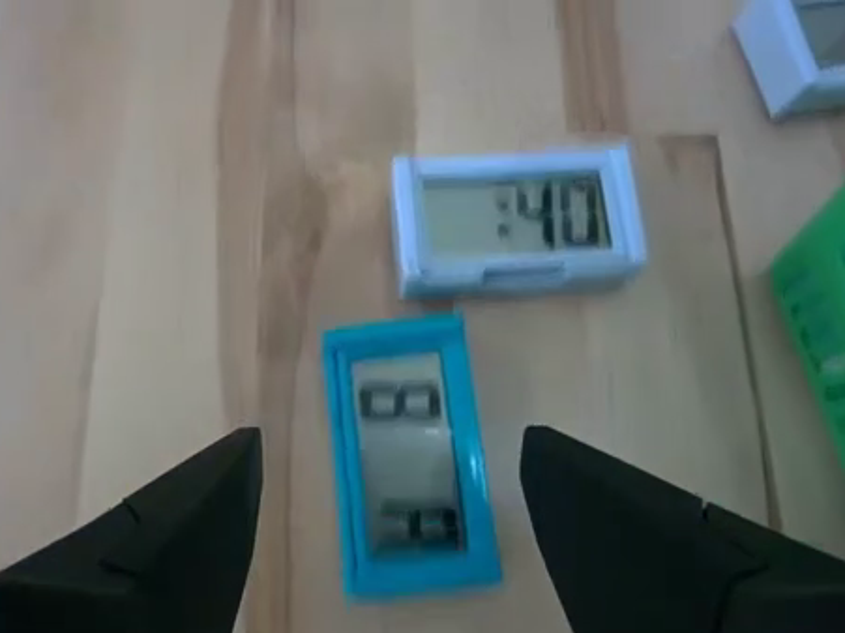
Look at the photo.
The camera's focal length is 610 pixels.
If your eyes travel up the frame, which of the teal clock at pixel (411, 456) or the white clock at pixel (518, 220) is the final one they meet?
The white clock.
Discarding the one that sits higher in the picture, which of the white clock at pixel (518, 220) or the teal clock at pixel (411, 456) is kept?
The teal clock.
